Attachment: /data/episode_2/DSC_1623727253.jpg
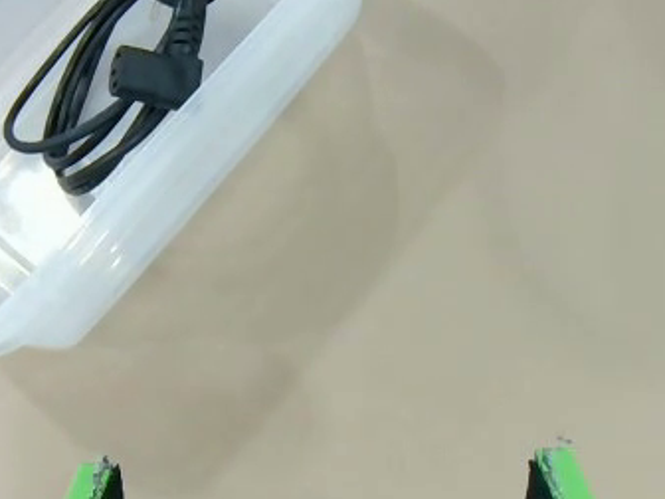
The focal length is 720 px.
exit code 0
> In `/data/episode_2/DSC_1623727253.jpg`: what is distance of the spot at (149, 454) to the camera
15 inches
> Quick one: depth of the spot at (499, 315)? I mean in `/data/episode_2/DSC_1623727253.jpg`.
15 inches
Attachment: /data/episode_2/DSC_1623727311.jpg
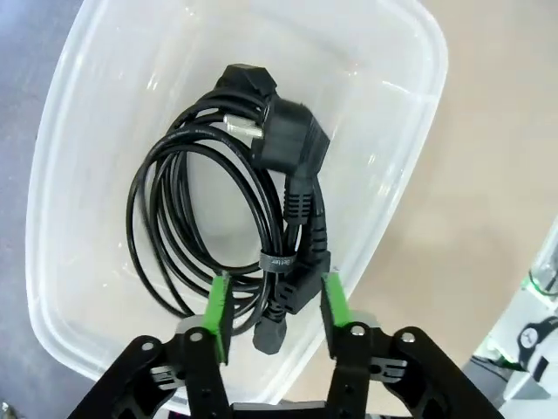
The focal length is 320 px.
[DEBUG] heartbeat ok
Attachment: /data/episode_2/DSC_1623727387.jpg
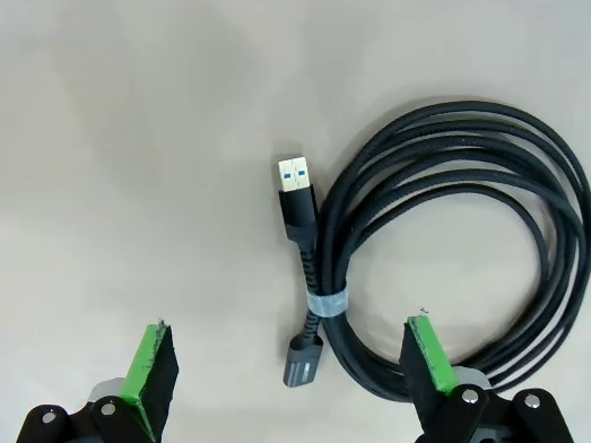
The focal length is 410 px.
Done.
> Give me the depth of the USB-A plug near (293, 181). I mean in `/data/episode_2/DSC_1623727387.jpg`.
6 inches
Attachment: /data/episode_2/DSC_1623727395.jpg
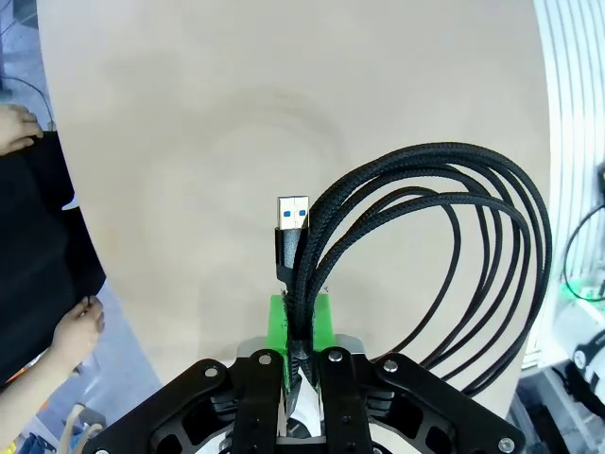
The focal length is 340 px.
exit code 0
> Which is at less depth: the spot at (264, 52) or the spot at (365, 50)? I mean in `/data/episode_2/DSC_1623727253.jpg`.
the spot at (264, 52)
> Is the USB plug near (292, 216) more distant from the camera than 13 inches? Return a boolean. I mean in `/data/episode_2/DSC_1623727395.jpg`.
false
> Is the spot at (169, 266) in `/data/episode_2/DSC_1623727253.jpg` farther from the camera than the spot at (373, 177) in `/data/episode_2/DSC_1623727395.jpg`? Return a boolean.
true
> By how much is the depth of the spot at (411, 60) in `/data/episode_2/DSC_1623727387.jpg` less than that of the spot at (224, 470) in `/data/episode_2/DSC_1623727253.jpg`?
9 inches
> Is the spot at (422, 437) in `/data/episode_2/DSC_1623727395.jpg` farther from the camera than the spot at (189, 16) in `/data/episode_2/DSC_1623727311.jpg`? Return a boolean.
false
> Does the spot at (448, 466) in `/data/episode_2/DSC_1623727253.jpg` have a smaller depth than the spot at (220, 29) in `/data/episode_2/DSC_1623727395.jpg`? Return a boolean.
false
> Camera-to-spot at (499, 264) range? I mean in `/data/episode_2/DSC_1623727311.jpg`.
13 inches
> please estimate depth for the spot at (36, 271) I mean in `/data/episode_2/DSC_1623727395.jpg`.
16 inches
